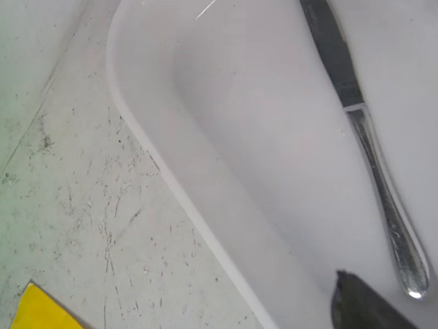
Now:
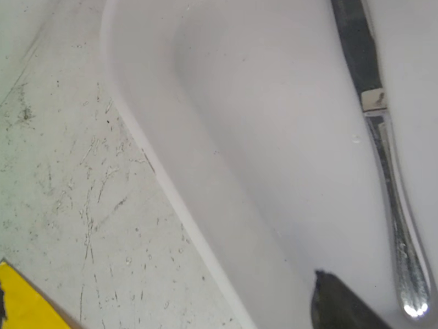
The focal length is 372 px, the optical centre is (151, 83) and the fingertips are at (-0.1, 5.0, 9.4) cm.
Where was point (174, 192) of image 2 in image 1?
[186, 199]
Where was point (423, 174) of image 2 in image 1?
[405, 158]
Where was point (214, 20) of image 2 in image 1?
[205, 41]
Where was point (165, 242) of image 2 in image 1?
[179, 248]
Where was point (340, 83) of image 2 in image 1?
[321, 85]
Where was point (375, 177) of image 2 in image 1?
[361, 166]
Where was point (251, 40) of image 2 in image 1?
[239, 56]
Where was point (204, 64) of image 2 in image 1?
[200, 81]
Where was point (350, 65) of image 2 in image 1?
[327, 68]
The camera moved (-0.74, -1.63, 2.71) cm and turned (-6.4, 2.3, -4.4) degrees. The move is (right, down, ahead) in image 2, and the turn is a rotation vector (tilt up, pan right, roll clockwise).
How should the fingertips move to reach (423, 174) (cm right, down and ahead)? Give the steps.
Match in image 1: (405, 158)
Lens distortion: small
Corrected for the turn = (405, 158) rotated by (6.4, -2.3, 4.4) degrees = (375, 132)
Disparity in x = 375 - 423 = -48 px
Pixels from centre = 375 - 151 = 224 px
Depth = (focal length × move right - pixels from centre × move ahead) / disparity = (372 × (-0.74) - 224 × 2.71) / (-48) = (-275.28 - 607.04) / (-48) = -882.32 / (-48) = 18.4 cm
Right of the camera ≈ 13.5 cm
Down from the camera ≈ 4.2 cm
Offset = (right, down, depth) - fingertips = (13.5, 4.2, 18.4) - (-0.1, 5.0, 9.4) = (13.6, -0.8, 9.0) cm
Between the fingers? no
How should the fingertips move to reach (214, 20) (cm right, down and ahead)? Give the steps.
Match in image 1: (205, 41)
Lens distortion: small
Corrected for the turn = (205, 41) rotated by (6.4, -2.3, 4.4) degrees = (195, 2)
Disparity in x = 195 - 214 = -19 px
Pixels from centre = 195 - 151 = 44 px
Depth = (focal length × move right - pixels from centre × move ahead) / disparity = (372 × (-0.74) - 44 × 2.71) / (-19) = (-275.28 - 119.24) / (-19) = -394.52 / (-19) = 20.8 cm
Right of the camera ≈ 3.5 cm
Down from the camera ≈ -3.3 cm
Offset = (right, down, depth) - fingertips = (3.5, -3.3, 20.8) - (-0.1, 5.0, 9.4) = (3.6, -8.3, 11.4) cm
Between the fingers? no
